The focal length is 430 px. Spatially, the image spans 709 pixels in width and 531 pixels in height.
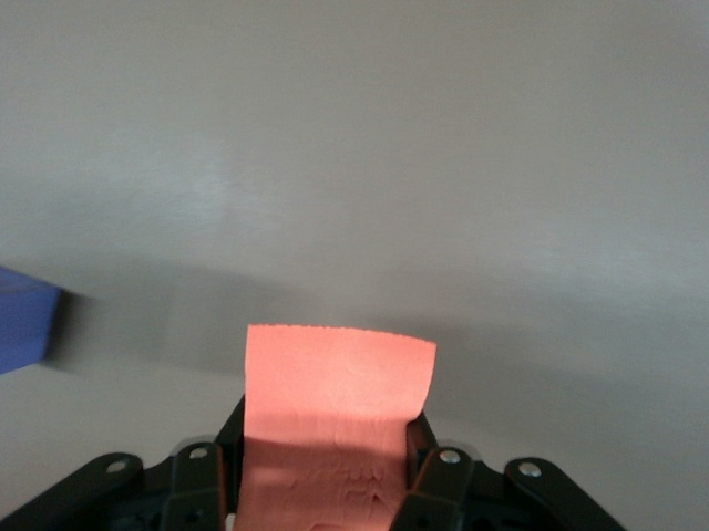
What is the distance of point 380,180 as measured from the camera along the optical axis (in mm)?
297

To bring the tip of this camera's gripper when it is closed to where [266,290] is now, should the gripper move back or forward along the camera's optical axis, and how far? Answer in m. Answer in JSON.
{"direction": "forward", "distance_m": 0.141}

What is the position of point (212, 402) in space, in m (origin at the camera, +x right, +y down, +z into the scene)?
(-0.106, 0.096, 0.312)

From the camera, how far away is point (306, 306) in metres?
0.30

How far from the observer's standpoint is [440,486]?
10.1 centimetres

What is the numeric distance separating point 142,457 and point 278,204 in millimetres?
214

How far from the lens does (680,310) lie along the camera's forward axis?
0.29 metres

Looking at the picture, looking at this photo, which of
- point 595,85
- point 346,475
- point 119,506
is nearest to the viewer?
point 119,506

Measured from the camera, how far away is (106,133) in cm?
30.4

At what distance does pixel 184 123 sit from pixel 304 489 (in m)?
0.26

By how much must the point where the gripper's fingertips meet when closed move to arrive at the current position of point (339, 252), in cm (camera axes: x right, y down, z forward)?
(-0.3, -7.4, 13.7)

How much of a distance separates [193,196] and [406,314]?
0.565ft

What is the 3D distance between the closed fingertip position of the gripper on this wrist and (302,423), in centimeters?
3.9

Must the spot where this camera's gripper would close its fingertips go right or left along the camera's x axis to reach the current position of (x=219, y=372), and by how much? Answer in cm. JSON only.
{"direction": "left", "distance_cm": 9.0}

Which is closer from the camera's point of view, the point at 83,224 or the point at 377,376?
the point at 377,376

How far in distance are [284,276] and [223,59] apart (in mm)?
157

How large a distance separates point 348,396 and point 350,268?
17.6 centimetres

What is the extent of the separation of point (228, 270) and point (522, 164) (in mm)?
217

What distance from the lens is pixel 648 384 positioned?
296 millimetres

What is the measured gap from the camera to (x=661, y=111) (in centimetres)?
28.5

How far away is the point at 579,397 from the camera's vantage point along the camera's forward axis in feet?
0.98

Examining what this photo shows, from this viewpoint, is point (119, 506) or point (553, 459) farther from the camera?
point (553, 459)

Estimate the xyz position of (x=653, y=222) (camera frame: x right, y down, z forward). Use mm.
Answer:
(201, -32, 290)

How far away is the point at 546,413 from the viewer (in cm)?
30.1

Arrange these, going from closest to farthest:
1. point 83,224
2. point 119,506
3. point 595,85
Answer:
point 119,506 < point 595,85 < point 83,224

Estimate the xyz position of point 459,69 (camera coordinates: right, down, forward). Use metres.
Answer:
(0.069, -0.137, 0.290)
